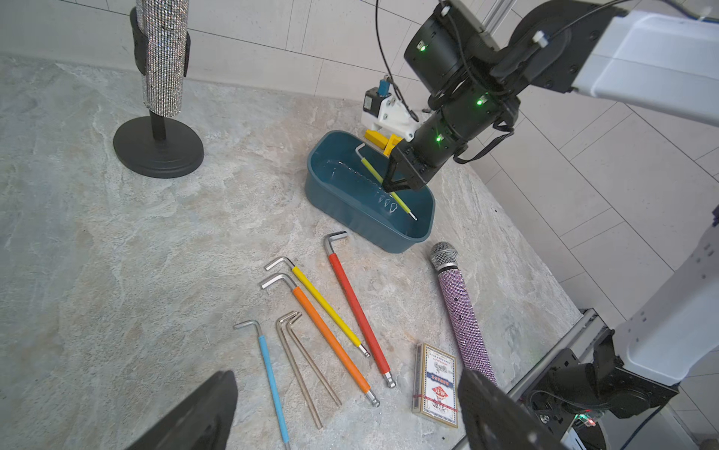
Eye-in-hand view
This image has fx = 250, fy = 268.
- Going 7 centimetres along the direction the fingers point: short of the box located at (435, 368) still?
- Yep.
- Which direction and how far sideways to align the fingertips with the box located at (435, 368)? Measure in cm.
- Right by 12.1 centimetres.
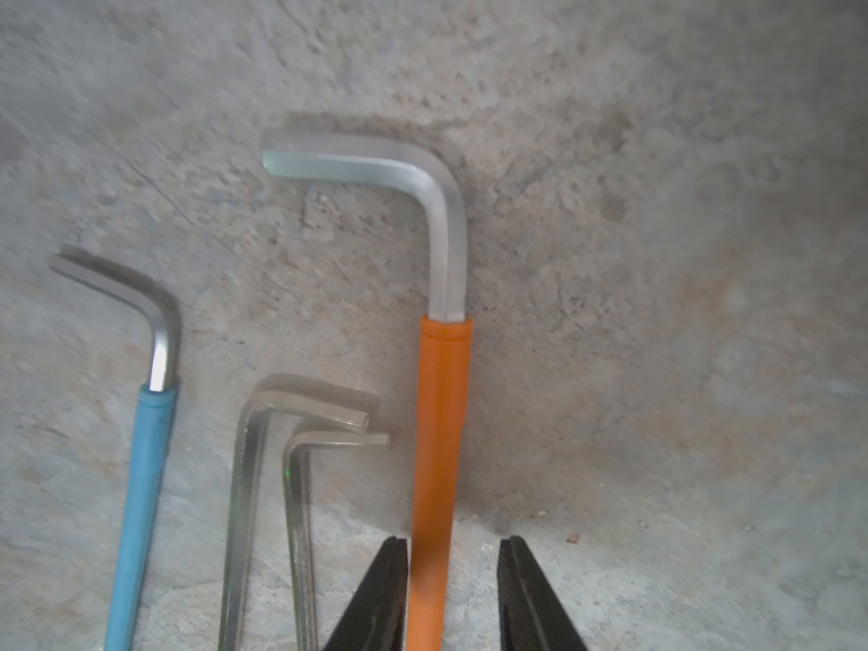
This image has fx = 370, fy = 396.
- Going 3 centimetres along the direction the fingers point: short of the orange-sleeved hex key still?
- Nope.
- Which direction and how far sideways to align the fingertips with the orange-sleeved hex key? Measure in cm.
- Left by 3.2 centimetres.
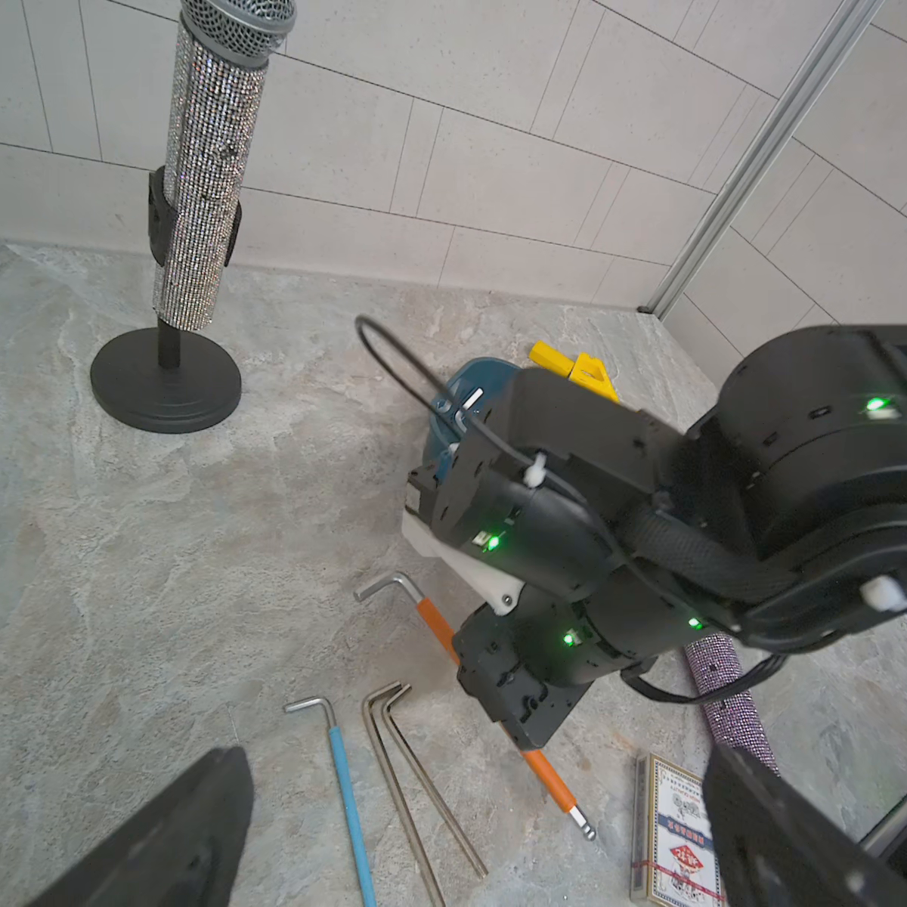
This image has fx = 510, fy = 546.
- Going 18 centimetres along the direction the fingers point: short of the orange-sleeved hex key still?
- Yep.
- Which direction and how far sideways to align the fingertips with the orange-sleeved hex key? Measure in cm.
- Left by 6.5 centimetres.
